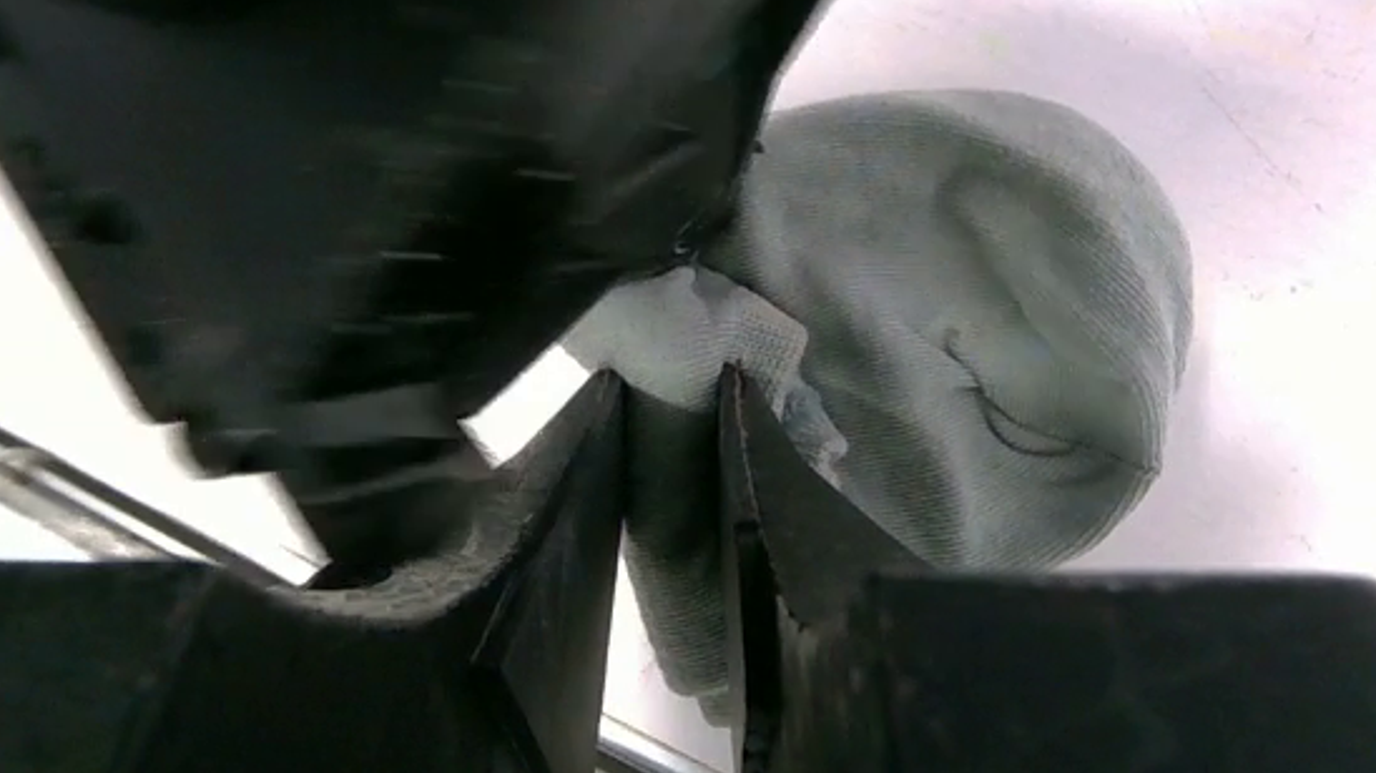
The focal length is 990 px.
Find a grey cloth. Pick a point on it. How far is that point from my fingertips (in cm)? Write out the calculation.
Where the fingertips would meet: pixel (673, 398), depth ≈ 14.9 cm
Grey cloth: pixel (947, 274), depth ≈ 14.9 cm
Forward = object depth - fingertip depth = 14.9 - 14.9 = 0.0 cm
Right of the fingertips ≈ 4.1 cm
Down from the fingertips ≈ -1.9 cm
Straight-line distance = sqrt(forward^2 + right^2 + down^2) = sqrt(0.0^2 + 4.1^2 + (-1.9)^2) = 4.5 cm
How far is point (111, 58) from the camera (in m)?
0.062
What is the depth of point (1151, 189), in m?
0.145
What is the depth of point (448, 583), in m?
0.074
